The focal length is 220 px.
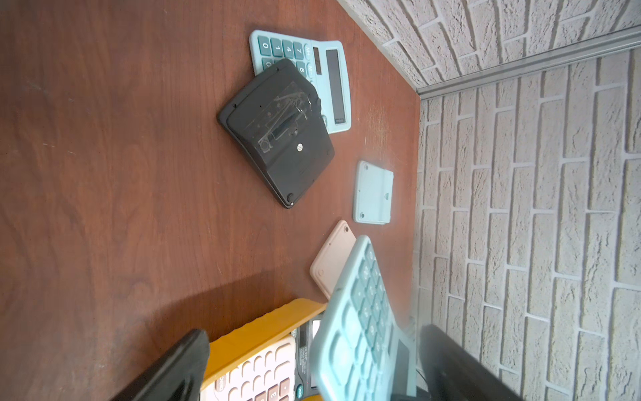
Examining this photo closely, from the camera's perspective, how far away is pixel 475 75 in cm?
65.0

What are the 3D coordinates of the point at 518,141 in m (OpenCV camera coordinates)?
(0.554, -0.168, 0.612)

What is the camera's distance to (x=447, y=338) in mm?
82

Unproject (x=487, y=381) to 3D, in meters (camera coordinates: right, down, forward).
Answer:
(0.049, 0.046, 0.063)

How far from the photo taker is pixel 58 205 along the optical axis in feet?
0.54

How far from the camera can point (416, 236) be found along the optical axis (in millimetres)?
788

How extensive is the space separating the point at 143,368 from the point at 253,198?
0.19 metres

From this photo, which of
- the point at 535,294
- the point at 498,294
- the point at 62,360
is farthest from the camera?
the point at 498,294

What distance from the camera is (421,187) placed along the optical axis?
30.56 inches

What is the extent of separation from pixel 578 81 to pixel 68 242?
0.95 metres

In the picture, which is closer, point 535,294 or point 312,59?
point 312,59

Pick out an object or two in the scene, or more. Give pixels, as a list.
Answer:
- blue calculator [361, 312]

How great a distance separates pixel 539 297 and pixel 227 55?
84.8 centimetres

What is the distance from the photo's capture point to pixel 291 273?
34.1cm

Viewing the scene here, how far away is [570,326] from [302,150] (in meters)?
0.77

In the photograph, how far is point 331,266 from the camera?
1.262ft

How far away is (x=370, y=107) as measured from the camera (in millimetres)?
492

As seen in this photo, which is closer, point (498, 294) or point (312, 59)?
point (312, 59)
